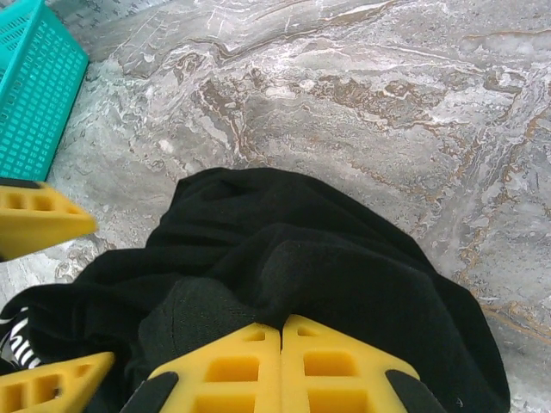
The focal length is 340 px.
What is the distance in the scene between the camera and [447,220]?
9.27 inches

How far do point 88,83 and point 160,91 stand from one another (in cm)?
20.0

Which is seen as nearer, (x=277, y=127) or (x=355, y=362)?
(x=355, y=362)

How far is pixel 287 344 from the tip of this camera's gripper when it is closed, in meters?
0.020

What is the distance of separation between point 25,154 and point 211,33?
1.053ft

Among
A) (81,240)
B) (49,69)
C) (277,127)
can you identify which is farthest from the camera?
(49,69)

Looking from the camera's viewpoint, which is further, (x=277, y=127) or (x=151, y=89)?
(x=151, y=89)

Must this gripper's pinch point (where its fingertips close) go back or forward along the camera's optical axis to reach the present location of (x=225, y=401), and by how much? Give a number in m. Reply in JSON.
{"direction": "back", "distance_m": 0.035}

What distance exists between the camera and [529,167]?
0.222 meters

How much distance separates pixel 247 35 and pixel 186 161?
0.171 meters

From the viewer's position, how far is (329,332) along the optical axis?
0.261 feet

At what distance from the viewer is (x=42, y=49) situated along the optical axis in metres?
0.494

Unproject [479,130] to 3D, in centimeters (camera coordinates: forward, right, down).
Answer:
(24.5, 14.9, -5.6)

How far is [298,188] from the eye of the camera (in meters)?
0.255

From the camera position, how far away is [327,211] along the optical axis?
243mm

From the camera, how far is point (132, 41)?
53.8 cm

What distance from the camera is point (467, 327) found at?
18.7 centimetres

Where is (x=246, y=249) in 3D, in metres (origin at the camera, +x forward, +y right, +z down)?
(0.227, -0.020, 0.029)

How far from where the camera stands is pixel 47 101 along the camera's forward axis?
51.1 centimetres

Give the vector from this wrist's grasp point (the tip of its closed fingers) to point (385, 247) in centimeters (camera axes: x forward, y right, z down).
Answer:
(13.2, 7.2, -0.8)

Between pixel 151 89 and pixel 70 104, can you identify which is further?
pixel 70 104

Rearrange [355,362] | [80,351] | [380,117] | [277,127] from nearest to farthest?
[355,362], [80,351], [380,117], [277,127]

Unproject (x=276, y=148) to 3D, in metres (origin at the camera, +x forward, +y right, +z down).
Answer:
(0.328, 0.000, -0.057)

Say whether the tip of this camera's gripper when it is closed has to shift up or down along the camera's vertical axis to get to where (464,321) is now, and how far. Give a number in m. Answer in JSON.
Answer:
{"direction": "down", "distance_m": 0.030}

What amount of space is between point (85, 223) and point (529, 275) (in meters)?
0.275

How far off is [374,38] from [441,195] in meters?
0.170

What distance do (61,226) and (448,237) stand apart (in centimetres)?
25.1
